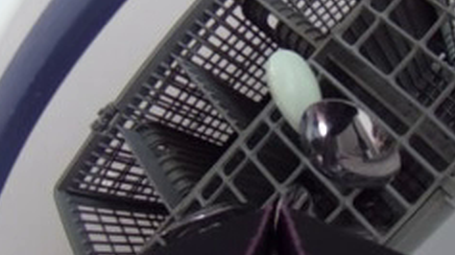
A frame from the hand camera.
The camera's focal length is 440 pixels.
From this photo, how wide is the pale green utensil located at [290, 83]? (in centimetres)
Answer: Around 1.7 cm across.
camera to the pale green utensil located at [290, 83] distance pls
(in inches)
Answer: About 4.7 in.
